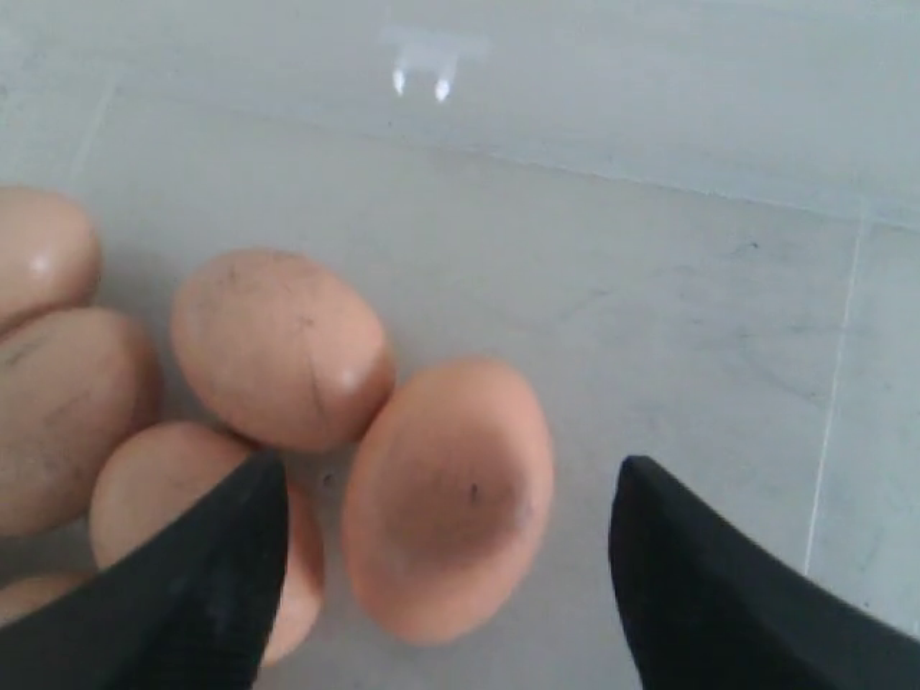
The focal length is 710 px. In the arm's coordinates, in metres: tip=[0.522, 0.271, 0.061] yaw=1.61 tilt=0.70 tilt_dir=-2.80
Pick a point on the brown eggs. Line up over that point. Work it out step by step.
Brown eggs: at (449, 496)
Going straight down, the gripper lands at: (468, 506)
Error right in the picture ≈ -0.003 m
Error up in the picture ≈ 0.002 m
Picture right, in the arm's axes = (cos(yaw), sin(yaw)) = (cos(1.61), sin(1.61)) = (-0.039, 0.999)
Picture up, in the arm's axes = (-sin(yaw), cos(yaw)) = (-0.999, -0.039)
Move = error right × picture right + error up × picture up = -0.003 × (-0.039, 0.999) + 0.002 × (-0.999, -0.039) = (-0.002, -0.003) m
Goal = tip + move = (0.522, 0.271) + (-0.002, -0.003) = (0.520, 0.268) m
Length of the move = √((-0.002)² + (-0.003)²) = 0.004 m
Lined up before moving (within 0.02 m)? 0.004 < 0.02, so yes
